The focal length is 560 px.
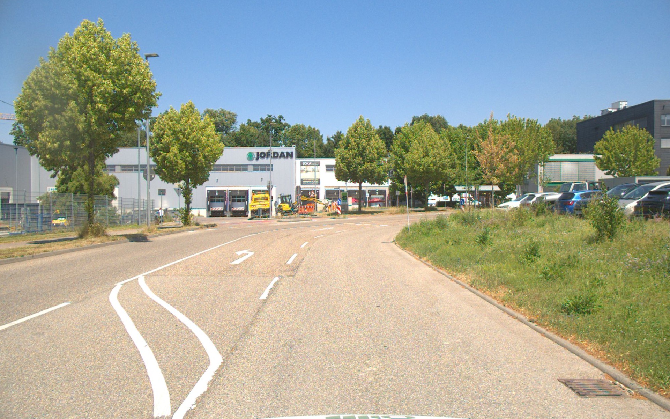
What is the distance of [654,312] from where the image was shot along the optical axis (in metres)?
7.21

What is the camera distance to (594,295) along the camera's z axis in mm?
7618

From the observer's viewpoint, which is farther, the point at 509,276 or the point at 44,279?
the point at 44,279

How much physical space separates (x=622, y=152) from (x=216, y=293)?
62.6m

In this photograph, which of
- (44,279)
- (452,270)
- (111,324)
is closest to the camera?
(111,324)

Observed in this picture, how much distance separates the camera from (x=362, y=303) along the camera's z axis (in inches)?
352

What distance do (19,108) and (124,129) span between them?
4.35 meters

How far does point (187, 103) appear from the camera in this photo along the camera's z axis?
35671 millimetres

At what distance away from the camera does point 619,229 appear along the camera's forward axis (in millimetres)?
14655

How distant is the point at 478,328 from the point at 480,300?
2.22 meters

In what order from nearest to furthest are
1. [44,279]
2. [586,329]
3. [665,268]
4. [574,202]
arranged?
1. [586,329]
2. [665,268]
3. [44,279]
4. [574,202]

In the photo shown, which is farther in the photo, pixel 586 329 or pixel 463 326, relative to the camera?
pixel 463 326

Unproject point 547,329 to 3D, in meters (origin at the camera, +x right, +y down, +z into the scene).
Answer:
(2.58, 1.46, 7.03)

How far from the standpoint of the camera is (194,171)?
35979 millimetres

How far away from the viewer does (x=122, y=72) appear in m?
20.3

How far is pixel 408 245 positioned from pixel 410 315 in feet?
41.0

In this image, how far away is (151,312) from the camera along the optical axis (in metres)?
7.99

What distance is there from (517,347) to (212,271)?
845 centimetres

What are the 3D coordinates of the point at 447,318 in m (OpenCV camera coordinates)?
(1.48, 1.48, 7.81)

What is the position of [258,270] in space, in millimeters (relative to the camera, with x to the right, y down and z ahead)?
(-1960, 1456, 13470)

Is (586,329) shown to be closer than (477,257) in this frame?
Yes

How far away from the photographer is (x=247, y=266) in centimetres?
1415

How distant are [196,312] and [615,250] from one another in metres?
9.07
